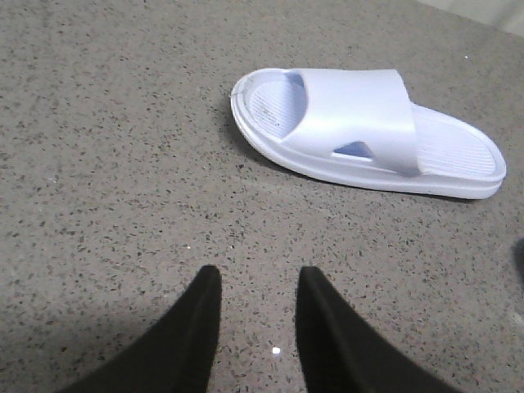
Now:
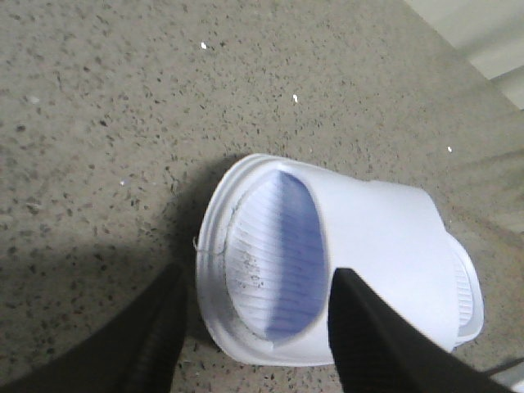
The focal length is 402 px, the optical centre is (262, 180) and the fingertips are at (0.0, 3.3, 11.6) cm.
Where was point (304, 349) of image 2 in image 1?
[301, 141]
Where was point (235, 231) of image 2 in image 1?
[255, 95]
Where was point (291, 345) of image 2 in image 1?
[290, 135]
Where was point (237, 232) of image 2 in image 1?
[256, 96]
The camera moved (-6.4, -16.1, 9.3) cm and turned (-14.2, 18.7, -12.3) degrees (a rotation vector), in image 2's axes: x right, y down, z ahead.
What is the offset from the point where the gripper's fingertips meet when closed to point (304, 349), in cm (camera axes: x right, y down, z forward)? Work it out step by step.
In image 1: (301, 141)
Lens distortion: small
With the camera's turn undone = (301, 141) rotated by (14.2, -18.7, 12.3) degrees = (186, 29)
Disparity in y = 29 - 349 = -320 px
Pixels from centre = 29 - 180 = -151 px
Depth = (focal length * move down - pixels from centre * move ahead) / disparity = (402 * (-16.1) - (-151) * 9.3) / (-320) = (-6472.2 - (-1404.3)) / (-320) = -5067.9 / (-320) = 15.8 cm
Right of the camera = (x - centre x) * depth / focal length = (304 - 262) * 15.8 / 402 = 1.7 cm
Down from the camera = (y - centre y) * depth / focal length = (349 - 180) * 15.8 / 402 = 6.6 cm
From the fingertips = (right, down, depth) - fingertips = (1.7, 6.6, 15.8) - (0.0, 3.3, 11.6) = (1.7, 3.3, 4.2) cm
Between the fingers? no
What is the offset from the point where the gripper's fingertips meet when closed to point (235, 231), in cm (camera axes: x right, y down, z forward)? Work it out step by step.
In image 1: (255, 95)
Lens distortion: small
With the camera's turn undone = (255, 95) rotated by (14.2, -18.7, 12.3) degrees = (145, -41)
Disparity in y = -41 - 231 = -272 px
Pixels from centre = -41 - 180 = -221 px
Depth = (focal length * move down - pixels from centre * move ahead) / disparity = (402 * (-16.1) - (-221) * 9.3) / (-272) = (-6472.2 - (-2055.3)) / (-272) = -4416.9 / (-272) = 16.2 cm
Right of the camera = (x - centre x) * depth / focal length = (235 - 262) * 16.2 / 402 = -1.1 cm
Down from the camera = (y - centre y) * depth / focal length = (231 - 180) * 16.2 / 402 = 2.1 cm
From the fingertips = (right, down, depth) - fingertips = (-1.1, 2.1, 16.2) - (0.0, 3.3, 11.6) = (-1.1, -1.2, 4.6) cm
Between the fingers? no
